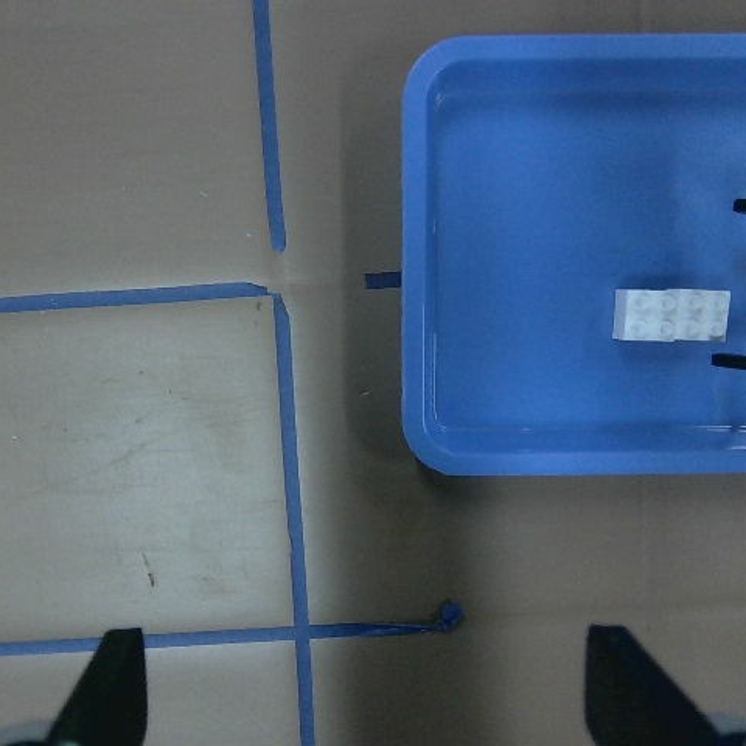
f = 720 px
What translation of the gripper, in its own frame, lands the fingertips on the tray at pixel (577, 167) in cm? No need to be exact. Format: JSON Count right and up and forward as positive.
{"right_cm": 15, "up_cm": 16, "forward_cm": 32}
